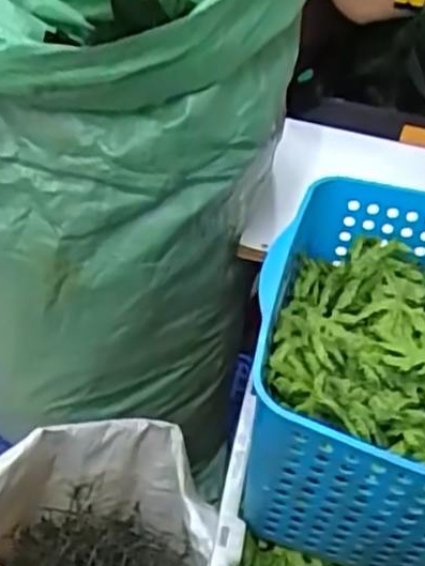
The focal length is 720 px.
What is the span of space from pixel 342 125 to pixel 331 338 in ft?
1.650

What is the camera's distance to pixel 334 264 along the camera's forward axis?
0.702 meters

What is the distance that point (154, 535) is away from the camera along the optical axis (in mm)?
918

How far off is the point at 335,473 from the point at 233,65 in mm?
340

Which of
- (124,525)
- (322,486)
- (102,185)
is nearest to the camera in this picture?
(322,486)

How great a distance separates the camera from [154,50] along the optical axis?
1.769 ft

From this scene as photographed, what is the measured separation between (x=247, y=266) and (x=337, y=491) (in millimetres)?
376

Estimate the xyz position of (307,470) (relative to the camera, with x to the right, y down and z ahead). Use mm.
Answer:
(68, 134, 516)

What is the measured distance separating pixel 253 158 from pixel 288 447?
296mm

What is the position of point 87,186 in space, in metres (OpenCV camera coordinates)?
(-0.114, -0.087, 0.656)

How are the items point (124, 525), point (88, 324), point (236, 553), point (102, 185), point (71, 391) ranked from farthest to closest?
point (124, 525), point (71, 391), point (88, 324), point (102, 185), point (236, 553)

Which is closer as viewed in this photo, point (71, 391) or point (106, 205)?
point (106, 205)

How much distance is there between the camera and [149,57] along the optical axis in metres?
0.542

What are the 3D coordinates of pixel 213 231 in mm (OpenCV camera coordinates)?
(1, -53, 745)

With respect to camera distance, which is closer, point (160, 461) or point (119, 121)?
point (119, 121)

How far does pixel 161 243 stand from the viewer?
2.300 feet

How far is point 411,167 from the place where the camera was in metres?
1.021

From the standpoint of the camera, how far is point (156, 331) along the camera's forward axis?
773 mm

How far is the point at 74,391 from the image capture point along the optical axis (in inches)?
32.43

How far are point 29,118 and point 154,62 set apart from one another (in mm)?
156

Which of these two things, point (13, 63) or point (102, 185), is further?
point (102, 185)

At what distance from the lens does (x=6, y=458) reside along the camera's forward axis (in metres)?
0.756

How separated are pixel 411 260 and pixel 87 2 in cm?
44.3
